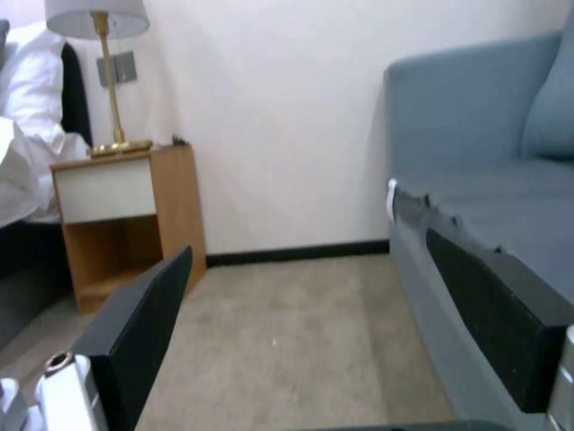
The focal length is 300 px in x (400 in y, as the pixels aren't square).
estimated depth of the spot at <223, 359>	789 mm
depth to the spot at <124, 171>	980 mm
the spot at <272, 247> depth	1313 mm
